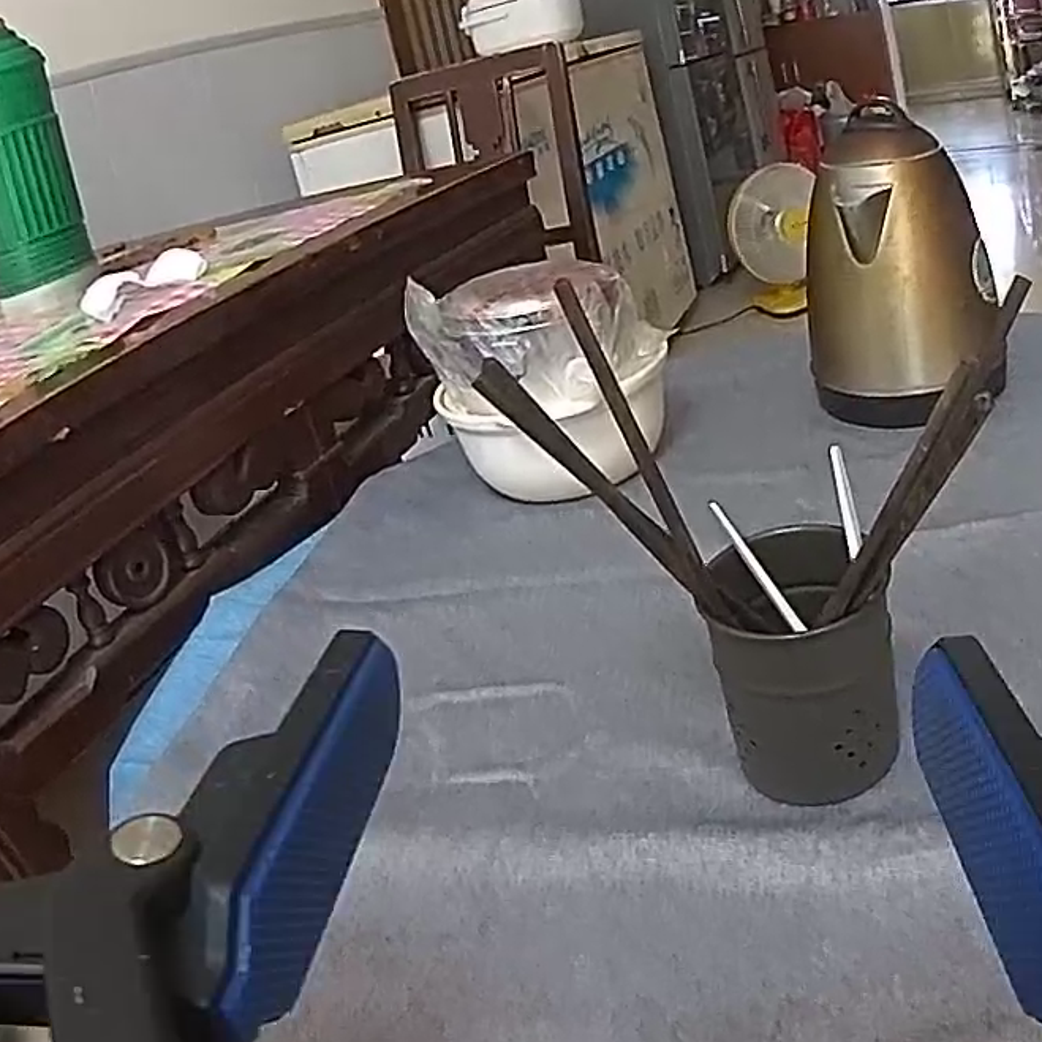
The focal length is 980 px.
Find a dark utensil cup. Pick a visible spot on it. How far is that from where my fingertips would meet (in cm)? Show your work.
Where the fingertips would meet: pixel (654, 656), depth ≈ 12.9 cm
Dark utensil cup: pixel (810, 704), depth ≈ 36.2 cm
Ahead = object depth − fingertip depth = 36.2 − 12.9 = 23.3 cm
Right of the fingertips ≈ 6.3 cm
Down from the fingertips ≈ 8.6 cm
Distance = √(ahead² + right² + down²) = √(23.3² + 6.3² + 8.6²) = 25.6 cm
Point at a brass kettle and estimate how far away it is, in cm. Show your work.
Pixel: (898, 268)
Edge pixels: (896, 107), (905, 425)
Size in pixels = √((905 − 896)² + (425 − 107)²) = 318 px
Real size ≈ 23.4 cm
Distance = focal length × real size / size in pixels = 980 × 23.4 / 318 = 72.1 cm
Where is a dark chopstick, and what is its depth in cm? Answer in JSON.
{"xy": [688, 546], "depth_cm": 37.5}
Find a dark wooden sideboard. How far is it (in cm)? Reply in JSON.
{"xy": [73, 532], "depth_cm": 55.1}
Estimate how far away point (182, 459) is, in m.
0.65
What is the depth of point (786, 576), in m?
0.41
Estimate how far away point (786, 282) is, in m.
2.85
